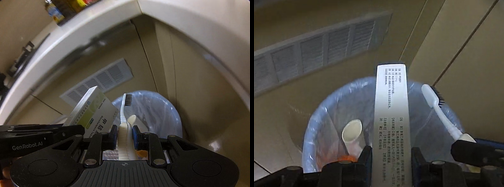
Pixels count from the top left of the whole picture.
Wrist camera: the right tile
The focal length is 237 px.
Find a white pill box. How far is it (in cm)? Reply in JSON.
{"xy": [391, 122], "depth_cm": 16.0}
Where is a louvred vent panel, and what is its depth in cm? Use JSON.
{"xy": [310, 59], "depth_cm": 29.7}
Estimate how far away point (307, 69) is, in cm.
31.3
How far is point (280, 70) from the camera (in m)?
0.28
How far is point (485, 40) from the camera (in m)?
0.32
